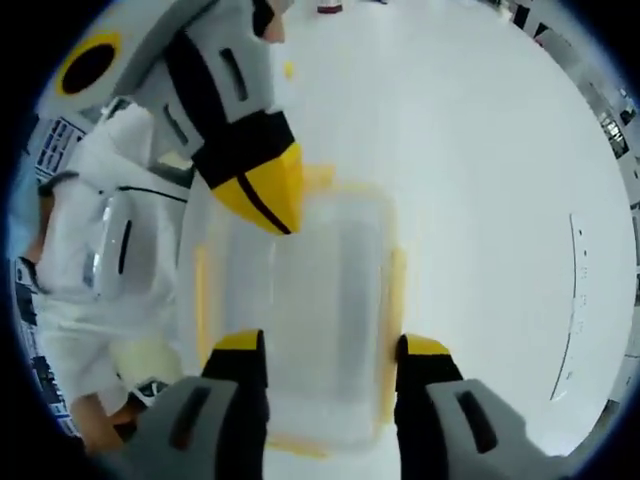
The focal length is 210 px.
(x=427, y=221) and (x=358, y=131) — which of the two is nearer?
(x=427, y=221)

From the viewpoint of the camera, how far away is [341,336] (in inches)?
6.98

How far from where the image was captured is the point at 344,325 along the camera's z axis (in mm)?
179

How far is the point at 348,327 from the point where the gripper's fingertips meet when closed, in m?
0.054

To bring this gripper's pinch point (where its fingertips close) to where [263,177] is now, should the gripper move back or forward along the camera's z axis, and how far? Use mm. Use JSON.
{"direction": "back", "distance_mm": 39}

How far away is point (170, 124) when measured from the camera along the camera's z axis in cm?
6.7

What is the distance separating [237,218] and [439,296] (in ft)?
0.723

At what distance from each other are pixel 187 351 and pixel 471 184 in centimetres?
39.3

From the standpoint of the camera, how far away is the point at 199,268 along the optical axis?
0.704 feet

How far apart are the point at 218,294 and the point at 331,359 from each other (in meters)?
0.138

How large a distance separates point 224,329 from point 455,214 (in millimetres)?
269

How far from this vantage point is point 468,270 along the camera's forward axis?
0.167 meters

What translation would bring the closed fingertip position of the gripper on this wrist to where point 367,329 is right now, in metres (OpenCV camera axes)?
(0.021, 0.021, 0.047)

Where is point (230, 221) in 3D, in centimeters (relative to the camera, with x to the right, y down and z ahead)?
(-11.3, -2.4, 21.6)

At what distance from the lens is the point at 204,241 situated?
21.9cm

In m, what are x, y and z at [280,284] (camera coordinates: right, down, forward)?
(-0.049, 0.039, 0.195)

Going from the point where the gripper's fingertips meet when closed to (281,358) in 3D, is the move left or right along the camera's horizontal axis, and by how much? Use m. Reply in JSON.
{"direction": "left", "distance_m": 0.061}

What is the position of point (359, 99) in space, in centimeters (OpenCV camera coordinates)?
(3.5, -18.1, 21.8)

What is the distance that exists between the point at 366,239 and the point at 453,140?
0.157 meters

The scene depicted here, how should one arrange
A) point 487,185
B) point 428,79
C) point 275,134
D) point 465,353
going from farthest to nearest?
point 428,79
point 487,185
point 465,353
point 275,134

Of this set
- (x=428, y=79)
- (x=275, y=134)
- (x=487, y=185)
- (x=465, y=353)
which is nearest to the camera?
(x=275, y=134)

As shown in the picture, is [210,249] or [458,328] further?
[210,249]

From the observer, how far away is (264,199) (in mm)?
97

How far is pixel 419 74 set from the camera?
21.4cm

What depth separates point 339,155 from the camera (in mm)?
208

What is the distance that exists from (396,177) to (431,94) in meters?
0.151

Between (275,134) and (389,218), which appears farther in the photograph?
(389,218)
